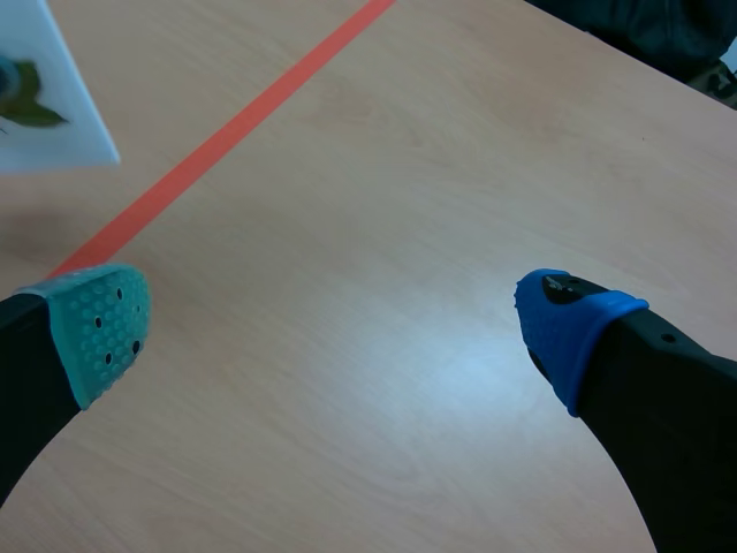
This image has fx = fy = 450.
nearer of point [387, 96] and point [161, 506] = point [161, 506]
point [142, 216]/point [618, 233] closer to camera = point [142, 216]
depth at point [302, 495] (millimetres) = 258
